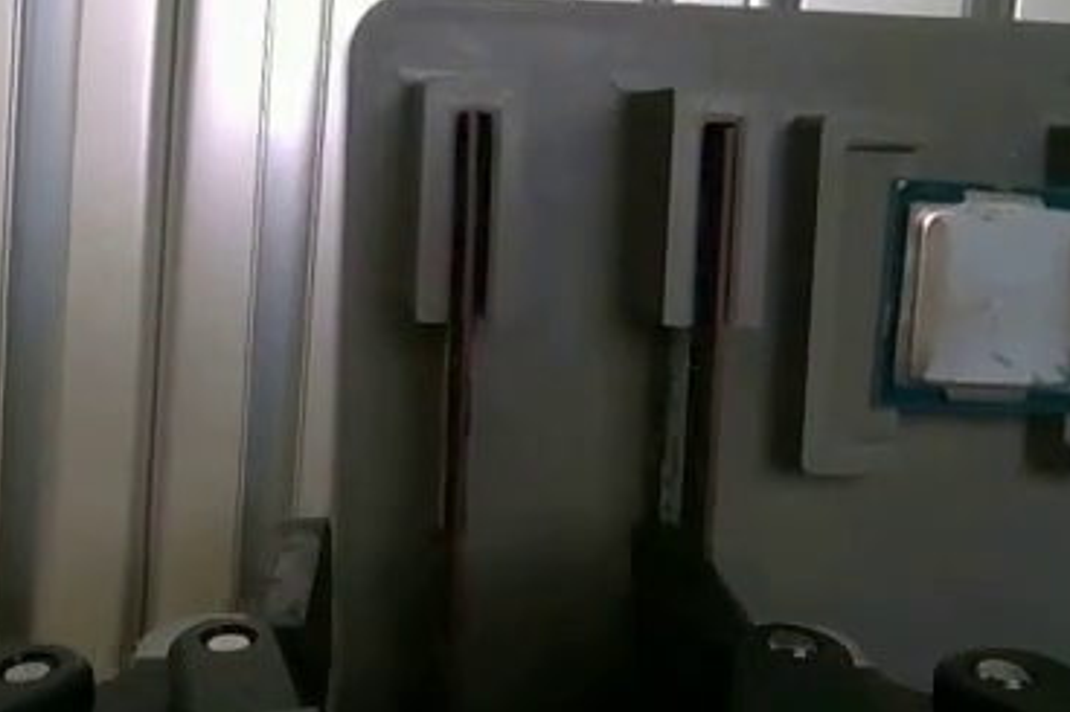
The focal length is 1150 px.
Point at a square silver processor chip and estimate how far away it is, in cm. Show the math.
Position in the image: (995, 263)
Endpoints: (987, 398), (1003, 192)
Span in pixels = √((1003 − 987)² + (398 − 192)²) = 207 px
Real span ≈ 3.3 cm
Distance from the camera = focal length × real span / span in pixels = 1150 × 3.3 / 207 = 18.3 cm
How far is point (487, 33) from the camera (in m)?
0.183
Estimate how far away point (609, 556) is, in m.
0.191
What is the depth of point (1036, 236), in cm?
18.3
